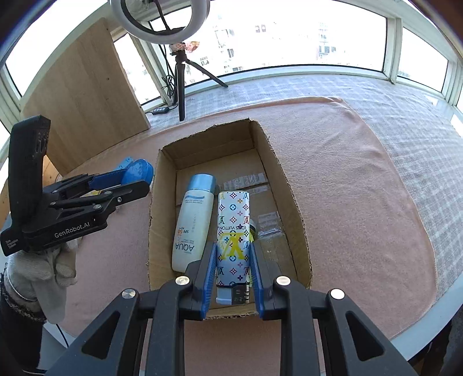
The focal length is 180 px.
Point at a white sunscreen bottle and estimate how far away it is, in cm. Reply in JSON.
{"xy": [193, 221], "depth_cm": 22.9}
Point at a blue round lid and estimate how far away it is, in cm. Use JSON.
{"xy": [139, 170], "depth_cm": 18.0}
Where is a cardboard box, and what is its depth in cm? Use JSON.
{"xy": [235, 151], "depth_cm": 30.9}
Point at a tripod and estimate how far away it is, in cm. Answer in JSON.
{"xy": [181, 56], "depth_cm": 33.3}
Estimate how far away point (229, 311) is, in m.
0.169
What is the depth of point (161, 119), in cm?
47.1
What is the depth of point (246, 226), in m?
0.119
